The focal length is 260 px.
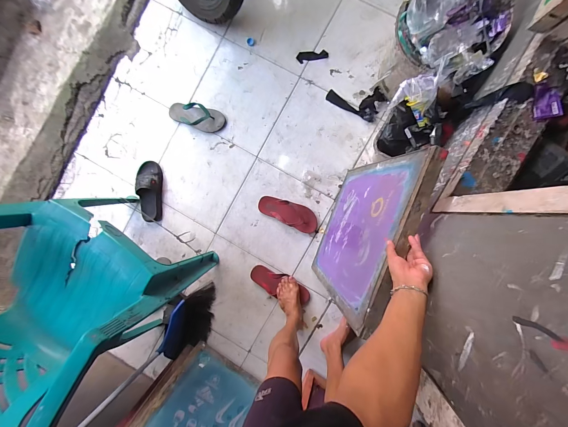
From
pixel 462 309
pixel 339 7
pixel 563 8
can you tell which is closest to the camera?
pixel 462 309

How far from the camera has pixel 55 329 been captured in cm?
77.2

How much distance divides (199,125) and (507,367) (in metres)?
1.17

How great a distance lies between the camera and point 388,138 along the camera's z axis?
2.676 ft

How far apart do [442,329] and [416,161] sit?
36.4cm

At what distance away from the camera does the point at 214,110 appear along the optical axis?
1.11m

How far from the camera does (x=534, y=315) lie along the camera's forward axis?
28.6cm

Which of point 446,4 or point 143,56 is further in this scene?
point 143,56

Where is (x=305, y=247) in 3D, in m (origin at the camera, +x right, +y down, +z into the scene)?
(0.095, 0.148, 1.113)

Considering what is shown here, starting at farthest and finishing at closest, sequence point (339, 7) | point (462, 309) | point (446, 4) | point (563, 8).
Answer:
point (339, 7)
point (446, 4)
point (563, 8)
point (462, 309)

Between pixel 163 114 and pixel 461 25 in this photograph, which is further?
pixel 163 114

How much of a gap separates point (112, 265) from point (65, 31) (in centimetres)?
107.4

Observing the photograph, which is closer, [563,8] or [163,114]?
[563,8]

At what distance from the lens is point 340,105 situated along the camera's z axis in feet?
3.49

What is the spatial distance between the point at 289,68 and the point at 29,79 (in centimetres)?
114.9

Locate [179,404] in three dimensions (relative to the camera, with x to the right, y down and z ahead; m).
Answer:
(-0.363, 0.662, 0.885)

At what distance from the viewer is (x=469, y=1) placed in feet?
2.33

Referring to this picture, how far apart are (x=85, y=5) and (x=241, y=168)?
3.103 feet

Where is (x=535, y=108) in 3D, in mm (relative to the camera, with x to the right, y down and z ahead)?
(560, -234, 567)

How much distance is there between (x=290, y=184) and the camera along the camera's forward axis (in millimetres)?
1118

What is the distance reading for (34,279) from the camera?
0.77 metres

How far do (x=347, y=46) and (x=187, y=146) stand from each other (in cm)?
79.3

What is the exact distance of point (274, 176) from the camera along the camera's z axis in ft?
3.67
